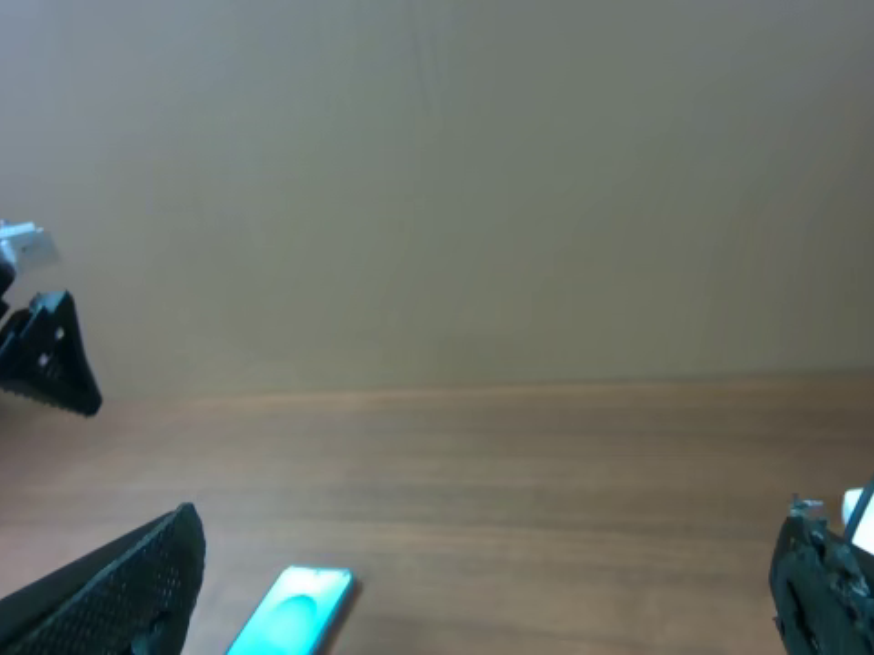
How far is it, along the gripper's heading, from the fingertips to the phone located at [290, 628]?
Roughly 22.8cm ahead of the tips.
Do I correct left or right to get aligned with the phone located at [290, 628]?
Left!
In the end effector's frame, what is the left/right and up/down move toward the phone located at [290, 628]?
Go 14.9cm to the left and 31.2cm down.
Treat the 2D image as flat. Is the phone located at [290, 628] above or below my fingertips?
In the 2D image, the phone located at [290, 628] is below the fingertips.
